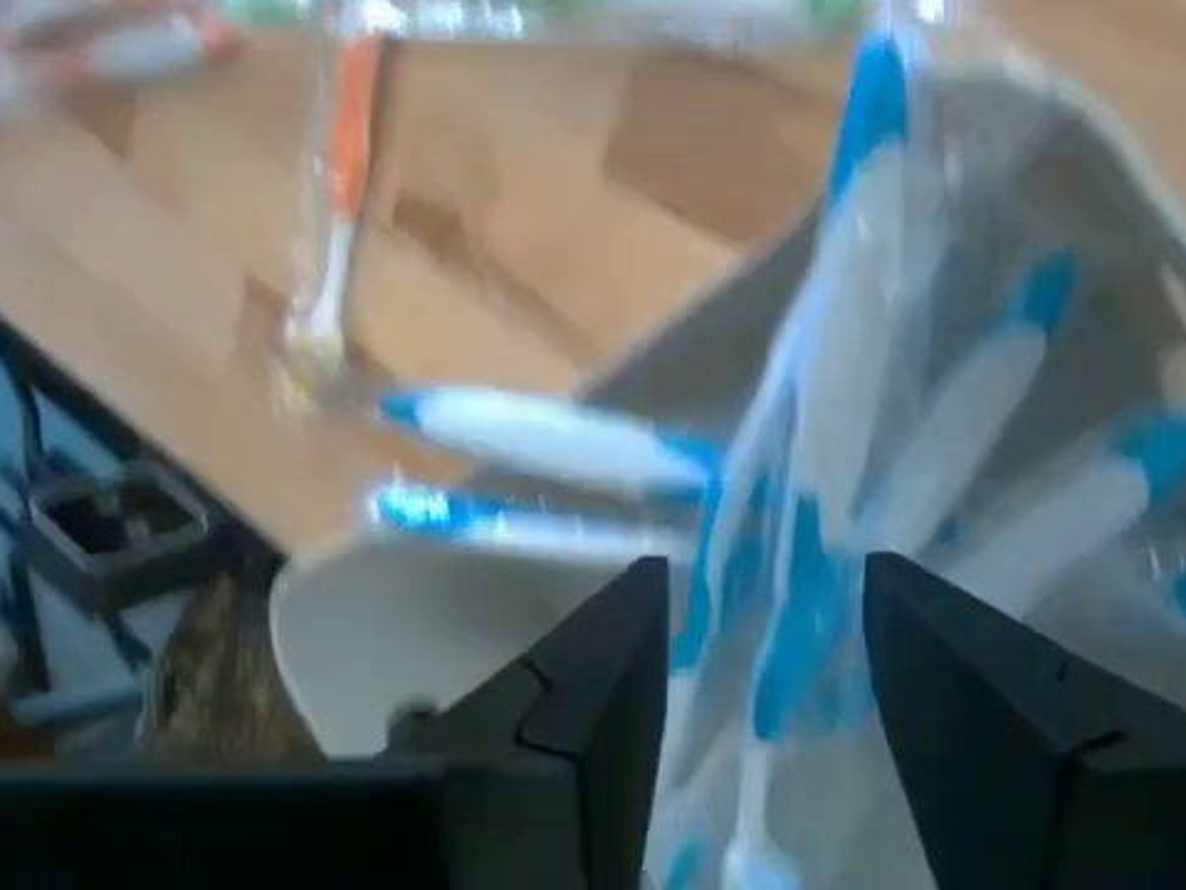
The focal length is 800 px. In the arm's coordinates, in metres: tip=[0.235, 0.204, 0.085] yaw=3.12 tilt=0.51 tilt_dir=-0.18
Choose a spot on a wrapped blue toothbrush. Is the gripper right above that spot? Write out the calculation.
Wrapped blue toothbrush: at (816, 470)
Spot straight below the gripper: (866, 501)
Offset right in the image ≈ -0.008 m
Offset up in the image ≈ 0.006 m
Image right, in the arm's axes = (cos(yaw), sin(yaw)) = (cos(3.12), sin(3.12)) = (-1.000, 0.022)
Image up, in the arm's axes = (-sin(yaw), cos(yaw)) = (-0.022, -1.000)
Move = offset right × image right + offset up × image up = -0.008 × (-1.000, 0.022) + 0.006 × (-0.022, -1.000) = (0.008, -0.006) m
New position = tip + move = (0.235, 0.204) + (0.008, -0.006) = (0.243, 0.198) m
Length of the move = √(0.008² + (-0.006)²) = 0.010 m
Lined up (within 0.02 m)? 0.010 < 0.02, so yes
